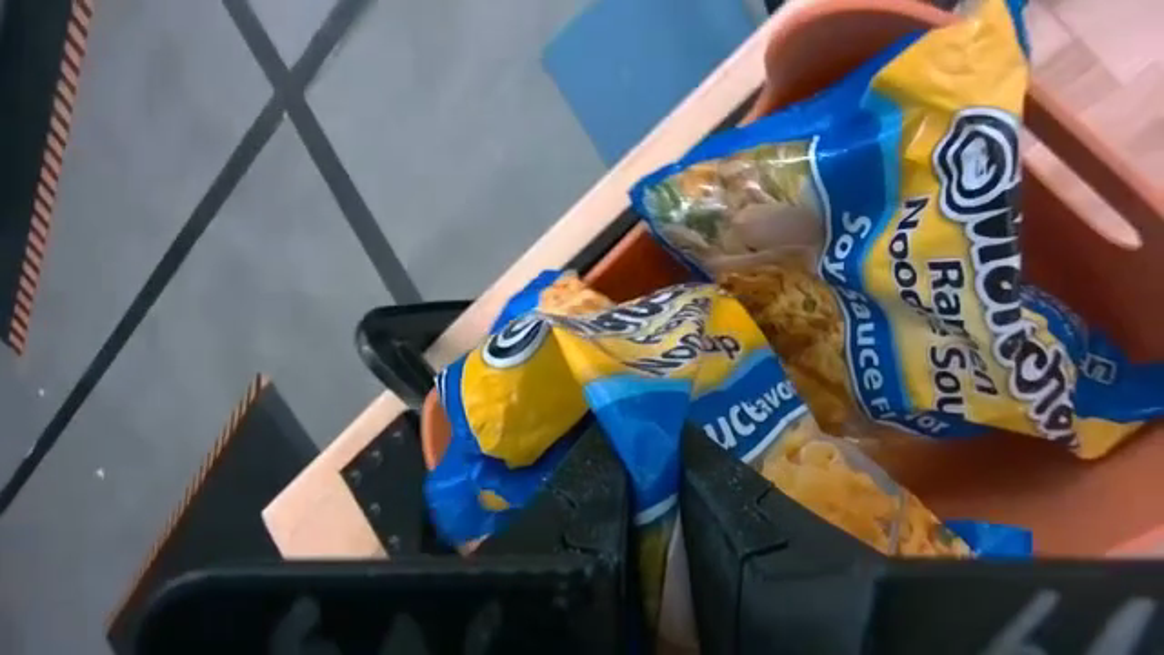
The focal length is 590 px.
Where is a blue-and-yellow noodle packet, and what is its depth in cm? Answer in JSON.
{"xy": [839, 208], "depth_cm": 15.1}
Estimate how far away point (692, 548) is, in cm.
7.5
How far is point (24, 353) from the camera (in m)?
2.344
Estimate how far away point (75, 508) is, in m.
2.286
